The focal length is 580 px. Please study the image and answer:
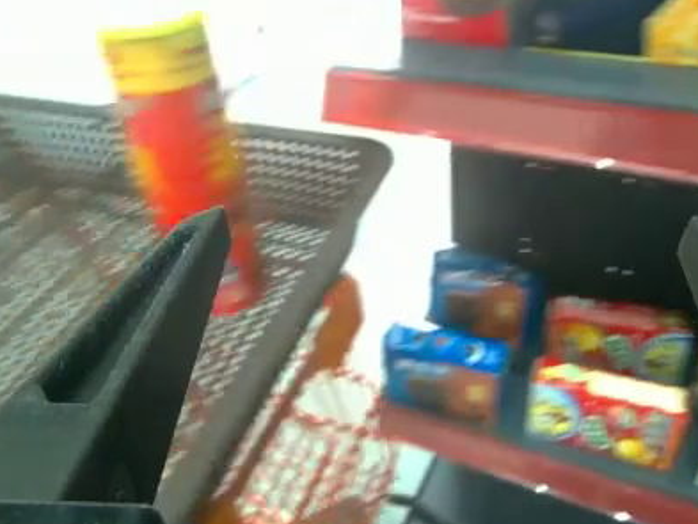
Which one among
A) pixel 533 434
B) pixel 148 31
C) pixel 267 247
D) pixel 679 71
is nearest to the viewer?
pixel 148 31

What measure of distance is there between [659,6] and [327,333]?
319 mm

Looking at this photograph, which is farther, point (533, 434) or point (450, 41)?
point (533, 434)

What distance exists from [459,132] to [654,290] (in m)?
0.352

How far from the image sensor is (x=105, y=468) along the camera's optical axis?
3.16 inches

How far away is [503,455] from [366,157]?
1.227ft

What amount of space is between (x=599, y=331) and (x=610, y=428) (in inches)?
4.05

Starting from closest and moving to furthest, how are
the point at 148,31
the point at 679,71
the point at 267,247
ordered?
1. the point at 148,31
2. the point at 679,71
3. the point at 267,247

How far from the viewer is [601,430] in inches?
22.29

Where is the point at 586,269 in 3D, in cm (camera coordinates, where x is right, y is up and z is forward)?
(27.3, -0.8, 63.9)

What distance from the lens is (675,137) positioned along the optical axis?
1.124 ft

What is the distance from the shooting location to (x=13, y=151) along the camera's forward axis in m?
0.577

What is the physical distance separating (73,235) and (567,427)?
504mm

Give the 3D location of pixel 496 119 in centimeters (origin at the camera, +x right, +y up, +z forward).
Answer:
(10.1, 9.7, 38.8)

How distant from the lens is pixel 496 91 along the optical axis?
386 mm

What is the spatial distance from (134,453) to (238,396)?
0.220 metres

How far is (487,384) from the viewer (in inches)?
24.15

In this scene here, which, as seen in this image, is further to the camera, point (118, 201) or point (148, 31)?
point (118, 201)

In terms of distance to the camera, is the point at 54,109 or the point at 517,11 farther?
the point at 54,109

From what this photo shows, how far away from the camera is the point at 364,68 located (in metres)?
0.422

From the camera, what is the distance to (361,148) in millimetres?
442

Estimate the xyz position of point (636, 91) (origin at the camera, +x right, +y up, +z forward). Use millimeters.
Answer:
(188, 112, 361)

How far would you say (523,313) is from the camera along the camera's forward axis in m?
0.660
